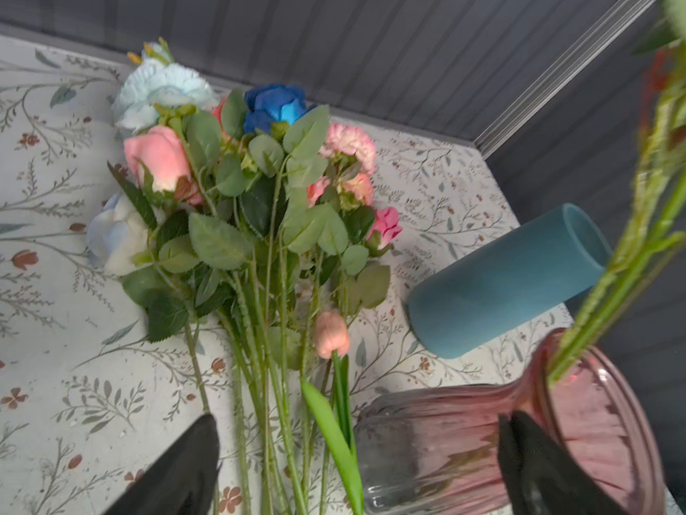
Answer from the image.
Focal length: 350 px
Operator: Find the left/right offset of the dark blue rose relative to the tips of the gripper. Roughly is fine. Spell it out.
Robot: left: seventy-six millimetres
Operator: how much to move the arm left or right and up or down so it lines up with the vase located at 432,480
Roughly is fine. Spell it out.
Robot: right: fifty-one millimetres; down: one hundred seventy-three millimetres
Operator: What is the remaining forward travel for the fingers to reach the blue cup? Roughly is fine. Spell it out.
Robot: two hundred thirteen millimetres
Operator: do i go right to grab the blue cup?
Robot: yes
